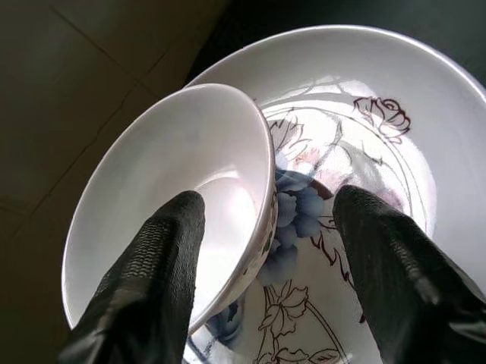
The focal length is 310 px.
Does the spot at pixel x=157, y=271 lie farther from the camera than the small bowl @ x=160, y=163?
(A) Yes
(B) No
B
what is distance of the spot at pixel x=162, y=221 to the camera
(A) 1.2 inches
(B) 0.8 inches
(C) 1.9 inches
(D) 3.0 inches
D
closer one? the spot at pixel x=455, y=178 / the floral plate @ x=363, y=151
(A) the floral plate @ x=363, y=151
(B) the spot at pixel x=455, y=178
B
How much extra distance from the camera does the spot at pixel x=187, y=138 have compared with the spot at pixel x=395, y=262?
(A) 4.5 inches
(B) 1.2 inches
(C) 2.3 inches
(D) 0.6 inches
A
